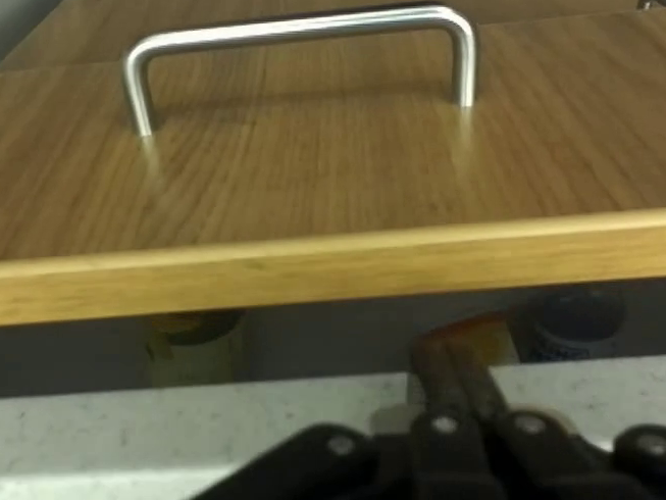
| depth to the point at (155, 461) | 7 inches. |
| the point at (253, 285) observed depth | 7 inches. |
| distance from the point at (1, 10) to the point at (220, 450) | 27 inches. |
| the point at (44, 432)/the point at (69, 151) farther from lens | The point at (69, 151). |
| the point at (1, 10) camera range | 29 inches. |
